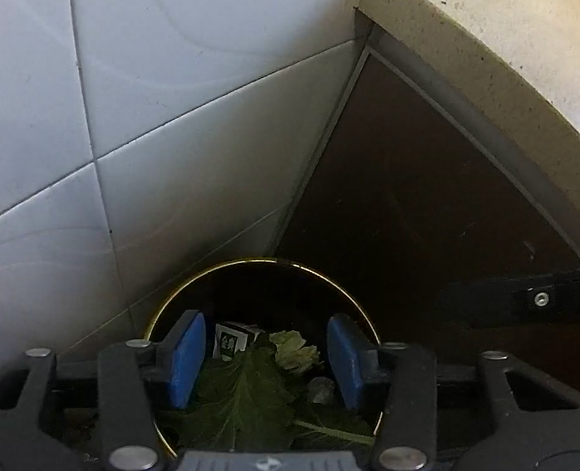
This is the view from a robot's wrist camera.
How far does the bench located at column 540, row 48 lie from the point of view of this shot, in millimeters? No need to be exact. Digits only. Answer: 272
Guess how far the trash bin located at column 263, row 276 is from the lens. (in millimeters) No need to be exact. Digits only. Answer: 472
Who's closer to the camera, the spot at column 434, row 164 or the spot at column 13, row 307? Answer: spot at column 13, row 307
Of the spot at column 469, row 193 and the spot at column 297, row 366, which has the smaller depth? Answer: spot at column 469, row 193
